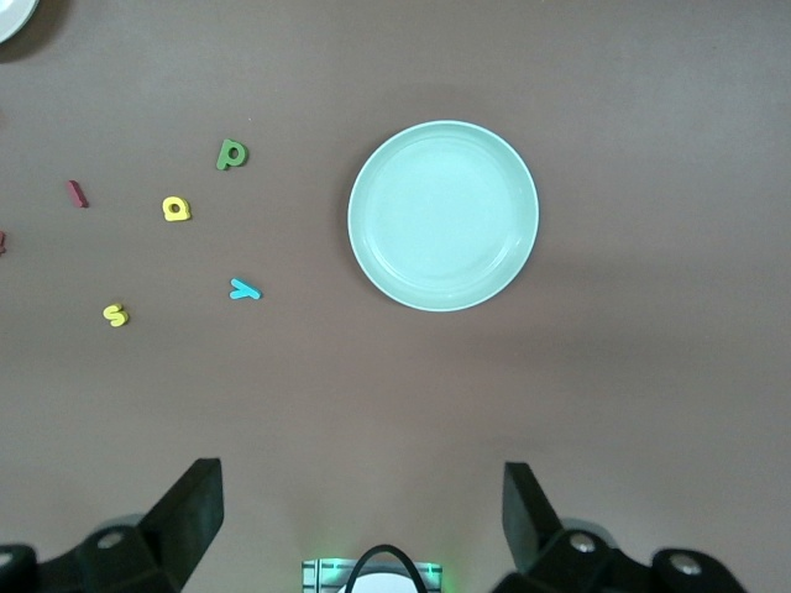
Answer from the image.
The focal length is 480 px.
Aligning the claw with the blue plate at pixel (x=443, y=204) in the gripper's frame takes 6.2 centimeters right and 11.9 centimeters up.
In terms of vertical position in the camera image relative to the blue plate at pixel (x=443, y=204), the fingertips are further down.
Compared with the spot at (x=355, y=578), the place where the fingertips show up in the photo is higher.
